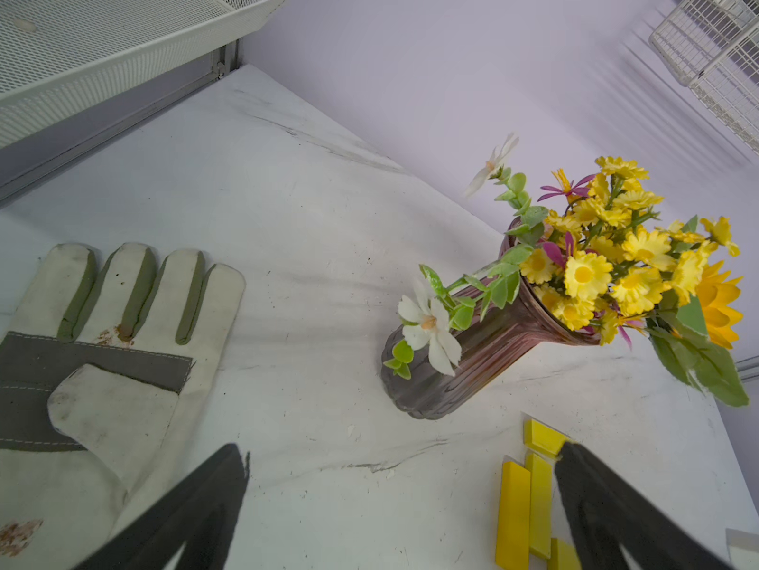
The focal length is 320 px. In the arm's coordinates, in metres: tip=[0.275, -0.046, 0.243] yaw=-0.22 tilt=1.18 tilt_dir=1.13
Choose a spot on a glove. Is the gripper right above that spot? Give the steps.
Glove: at (79, 410)
Going straight down, the gripper lands at: (271, 515)
Offset right in the image ~ -0.146 m
Offset up in the image ~ 0.053 m
Image right, in the arm's axes = (cos(yaw), sin(yaw)) = (cos(-0.22), sin(-0.22)) = (0.976, -0.218)
Image up, in the arm's axes = (-sin(yaw), cos(yaw)) = (0.218, 0.976)
Move = offset right * image right + offset up * image up = -0.146 * (0.976, -0.218) + 0.053 * (0.218, 0.976) = (-0.131, 0.084) m
New position = tip + move = (0.275, -0.046) + (-0.131, 0.084) = (0.144, 0.038) m
Distance to move = sqrt((-0.131)**2 + 0.084**2) = 0.156 m
Lined up (within 0.02 m)? 0.156 >= 0.02, so no
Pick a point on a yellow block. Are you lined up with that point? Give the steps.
Yellow block: at (516, 476)
Going straight down, the gripper lands at: (271, 515)
Offset right in the image ~ 0.254 m
Offset up in the image ~ 0.040 m
Image right, in the arm's axes = (cos(yaw), sin(yaw)) = (cos(-0.22), sin(-0.22)) = (0.976, -0.218)
Image up, in the arm's axes = (-sin(yaw), cos(yaw)) = (0.218, 0.976)
Move = offset right * image right + offset up * image up = 0.254 * (0.976, -0.218) + 0.040 * (0.218, 0.976) = (0.257, -0.016) m
New position = tip + move = (0.275, -0.046) + (0.257, -0.016) = (0.532, -0.062) m
Distance to move = sqrt(0.257**2 + (-0.016)**2) = 0.257 m
Lined up (within 0.02 m)? 0.257 >= 0.02, so no
